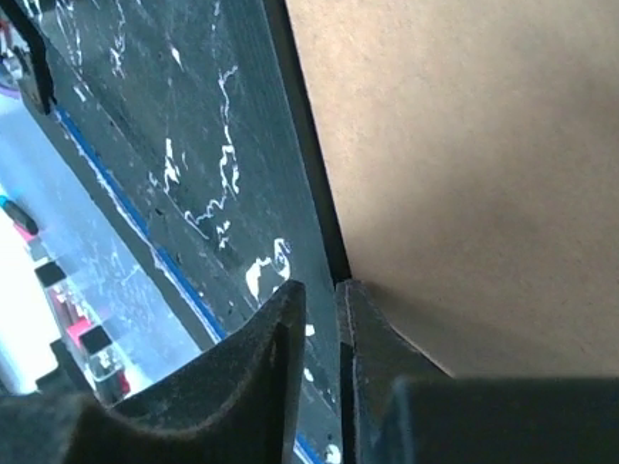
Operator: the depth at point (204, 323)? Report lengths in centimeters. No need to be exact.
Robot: 36 centimeters
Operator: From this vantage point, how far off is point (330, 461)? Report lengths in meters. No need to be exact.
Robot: 0.29 meters
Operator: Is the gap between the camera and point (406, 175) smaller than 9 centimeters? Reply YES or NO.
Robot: NO
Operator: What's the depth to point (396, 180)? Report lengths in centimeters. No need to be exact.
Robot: 13 centimeters
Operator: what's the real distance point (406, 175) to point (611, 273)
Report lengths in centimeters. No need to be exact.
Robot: 4 centimeters
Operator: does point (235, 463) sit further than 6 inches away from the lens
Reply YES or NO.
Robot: NO
